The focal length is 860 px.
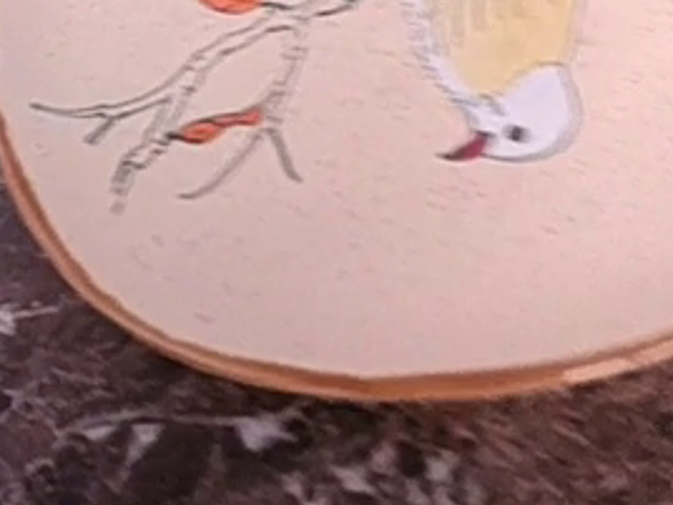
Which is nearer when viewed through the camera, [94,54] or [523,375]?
[523,375]

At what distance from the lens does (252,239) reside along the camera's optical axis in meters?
0.152

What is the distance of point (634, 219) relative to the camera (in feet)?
0.466

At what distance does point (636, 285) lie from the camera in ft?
0.431

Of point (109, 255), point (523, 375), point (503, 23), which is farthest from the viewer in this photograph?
point (503, 23)

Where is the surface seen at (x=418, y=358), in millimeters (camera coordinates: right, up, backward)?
(12, -16, -129)

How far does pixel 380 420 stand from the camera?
0.150 metres

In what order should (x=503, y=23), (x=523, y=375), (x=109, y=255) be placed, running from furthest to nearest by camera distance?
(x=503, y=23) → (x=109, y=255) → (x=523, y=375)

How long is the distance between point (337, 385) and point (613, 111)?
0.075m

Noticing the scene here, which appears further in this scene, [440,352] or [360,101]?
[360,101]

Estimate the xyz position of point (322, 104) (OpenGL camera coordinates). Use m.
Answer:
(-0.002, 0.028, -0.164)

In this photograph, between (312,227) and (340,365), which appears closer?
(340,365)

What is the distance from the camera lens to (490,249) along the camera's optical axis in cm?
14.5

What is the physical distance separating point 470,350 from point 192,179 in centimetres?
6.3

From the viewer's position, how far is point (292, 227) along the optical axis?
15.3cm

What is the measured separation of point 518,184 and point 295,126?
43 mm

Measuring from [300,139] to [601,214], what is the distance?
0.057m

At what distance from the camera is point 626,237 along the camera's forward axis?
140 mm

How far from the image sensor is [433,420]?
5.85 inches

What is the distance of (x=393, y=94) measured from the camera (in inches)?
6.41

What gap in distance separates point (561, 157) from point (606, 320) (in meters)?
0.038

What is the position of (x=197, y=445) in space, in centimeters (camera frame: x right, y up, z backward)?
(-2.5, -3.5, -15.3)

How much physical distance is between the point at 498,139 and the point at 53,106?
8.6cm
